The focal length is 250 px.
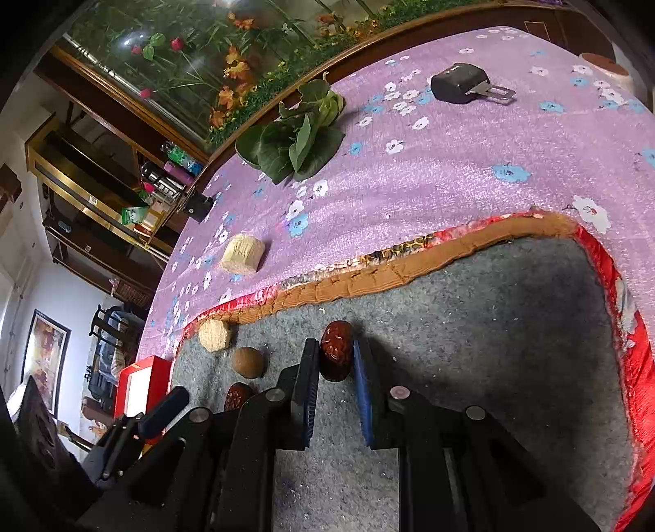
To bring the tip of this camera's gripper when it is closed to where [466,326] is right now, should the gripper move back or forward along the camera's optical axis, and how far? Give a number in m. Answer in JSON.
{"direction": "back", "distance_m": 0.033}

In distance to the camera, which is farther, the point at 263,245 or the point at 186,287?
the point at 186,287

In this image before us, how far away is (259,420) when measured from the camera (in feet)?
0.205

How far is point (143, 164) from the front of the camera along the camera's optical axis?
1478mm

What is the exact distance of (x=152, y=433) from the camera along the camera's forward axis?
12.6cm

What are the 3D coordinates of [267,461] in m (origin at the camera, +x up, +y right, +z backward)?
(-0.043, -0.016, -0.048)

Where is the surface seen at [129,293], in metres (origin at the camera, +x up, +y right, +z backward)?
(-0.197, -3.461, -3.236)

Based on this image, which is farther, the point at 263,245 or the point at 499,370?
the point at 263,245

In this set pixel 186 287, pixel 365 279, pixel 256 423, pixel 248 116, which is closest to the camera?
pixel 256 423

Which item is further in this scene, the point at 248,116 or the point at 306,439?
the point at 248,116

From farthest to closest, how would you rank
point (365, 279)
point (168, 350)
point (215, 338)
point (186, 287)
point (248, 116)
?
point (248, 116), point (186, 287), point (168, 350), point (215, 338), point (365, 279)

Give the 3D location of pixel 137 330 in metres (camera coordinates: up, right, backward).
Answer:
(-0.680, -2.712, -2.645)

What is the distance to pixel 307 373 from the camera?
0.291 ft

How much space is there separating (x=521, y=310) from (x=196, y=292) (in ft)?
1.187

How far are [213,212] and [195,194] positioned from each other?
72 mm

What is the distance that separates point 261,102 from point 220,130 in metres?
0.317

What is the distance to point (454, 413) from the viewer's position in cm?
6.7

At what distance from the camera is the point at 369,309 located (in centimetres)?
13.1

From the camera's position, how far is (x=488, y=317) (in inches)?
3.59

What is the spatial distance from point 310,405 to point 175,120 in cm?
168.1

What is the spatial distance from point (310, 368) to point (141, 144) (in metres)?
1.827

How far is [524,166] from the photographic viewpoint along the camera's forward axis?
0.358 ft

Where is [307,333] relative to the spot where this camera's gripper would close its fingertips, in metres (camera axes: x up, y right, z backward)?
(0.005, -0.017, -0.021)

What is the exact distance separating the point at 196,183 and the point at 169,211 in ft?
1.140

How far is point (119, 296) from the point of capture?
328.2 cm

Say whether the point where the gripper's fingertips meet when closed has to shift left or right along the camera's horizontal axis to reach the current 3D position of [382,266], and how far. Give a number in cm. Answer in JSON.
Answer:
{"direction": "right", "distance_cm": 2.5}

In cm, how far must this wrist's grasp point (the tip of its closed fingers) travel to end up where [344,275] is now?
4.5
